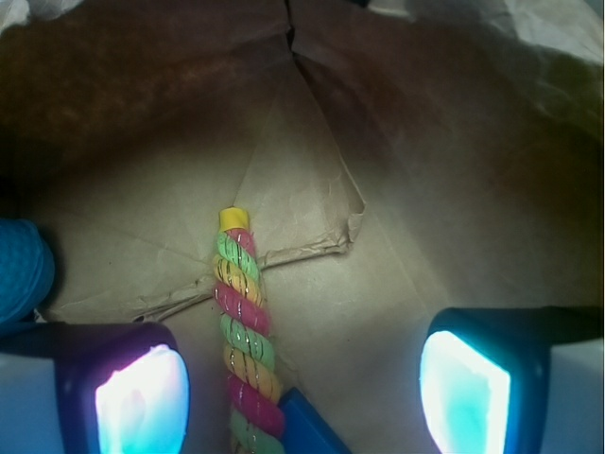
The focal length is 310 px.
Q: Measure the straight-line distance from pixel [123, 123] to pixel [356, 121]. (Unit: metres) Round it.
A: 0.10m
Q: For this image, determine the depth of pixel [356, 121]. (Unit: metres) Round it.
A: 0.13m
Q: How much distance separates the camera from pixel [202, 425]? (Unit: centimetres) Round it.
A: 12cm
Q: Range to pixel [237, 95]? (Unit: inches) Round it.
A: 6in
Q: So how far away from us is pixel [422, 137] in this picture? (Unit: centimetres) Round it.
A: 12cm
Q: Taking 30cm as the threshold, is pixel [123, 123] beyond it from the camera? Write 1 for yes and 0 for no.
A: 0
